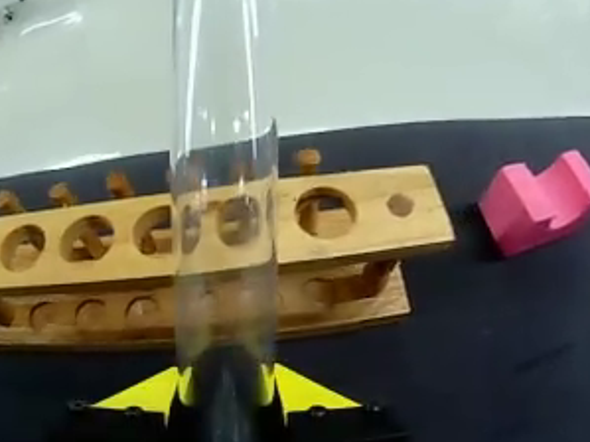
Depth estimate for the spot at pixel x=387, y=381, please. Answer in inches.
7.6 in
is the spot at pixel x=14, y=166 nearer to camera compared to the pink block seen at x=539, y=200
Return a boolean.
False
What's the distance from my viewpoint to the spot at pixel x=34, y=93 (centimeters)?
157.9 cm
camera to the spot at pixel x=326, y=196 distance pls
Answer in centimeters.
15.6 cm
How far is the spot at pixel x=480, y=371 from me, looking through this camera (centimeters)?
19.6 cm
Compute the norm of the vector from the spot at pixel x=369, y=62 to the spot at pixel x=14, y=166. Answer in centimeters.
152.1 cm
